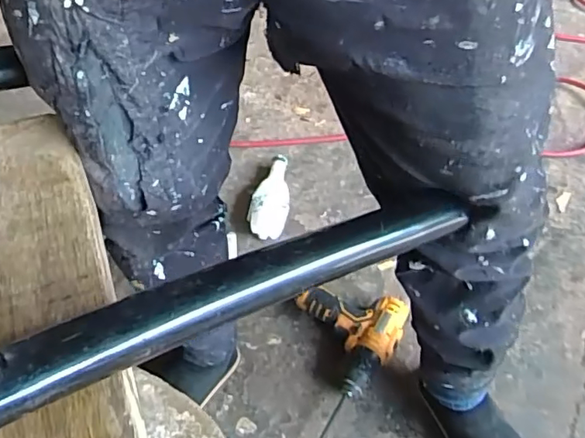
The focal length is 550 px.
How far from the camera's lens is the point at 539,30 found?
1.278 feet

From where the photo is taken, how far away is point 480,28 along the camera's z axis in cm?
37.2

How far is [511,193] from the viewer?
420 mm

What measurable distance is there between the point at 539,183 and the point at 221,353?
49.1 centimetres

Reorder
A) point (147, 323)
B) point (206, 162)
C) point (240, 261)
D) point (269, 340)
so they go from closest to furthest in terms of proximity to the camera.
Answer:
point (147, 323) → point (240, 261) → point (206, 162) → point (269, 340)

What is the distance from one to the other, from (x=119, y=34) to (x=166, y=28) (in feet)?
0.125

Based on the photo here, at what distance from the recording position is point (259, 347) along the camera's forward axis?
2.946 feet

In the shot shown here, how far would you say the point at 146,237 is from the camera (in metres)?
0.556

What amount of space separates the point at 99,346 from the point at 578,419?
79.3cm

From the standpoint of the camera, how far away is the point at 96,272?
14.57 inches

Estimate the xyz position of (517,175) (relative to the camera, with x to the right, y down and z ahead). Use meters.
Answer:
(0.168, -0.033, 0.417)

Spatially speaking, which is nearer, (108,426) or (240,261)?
(108,426)

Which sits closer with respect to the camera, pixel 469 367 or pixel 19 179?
pixel 19 179

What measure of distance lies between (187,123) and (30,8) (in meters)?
0.145

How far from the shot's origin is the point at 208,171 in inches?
20.44

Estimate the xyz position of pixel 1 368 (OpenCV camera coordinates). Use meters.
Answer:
(-0.144, 0.074, 0.269)

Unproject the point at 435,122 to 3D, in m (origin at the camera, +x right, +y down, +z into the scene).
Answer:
(0.104, -0.071, 0.403)

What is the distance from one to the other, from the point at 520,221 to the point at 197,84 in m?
0.291

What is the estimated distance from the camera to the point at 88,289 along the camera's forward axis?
361 millimetres

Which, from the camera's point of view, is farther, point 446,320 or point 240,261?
point 446,320

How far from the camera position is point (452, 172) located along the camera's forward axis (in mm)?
422

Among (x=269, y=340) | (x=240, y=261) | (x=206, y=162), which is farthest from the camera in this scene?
(x=269, y=340)

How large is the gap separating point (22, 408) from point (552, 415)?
79.4 cm
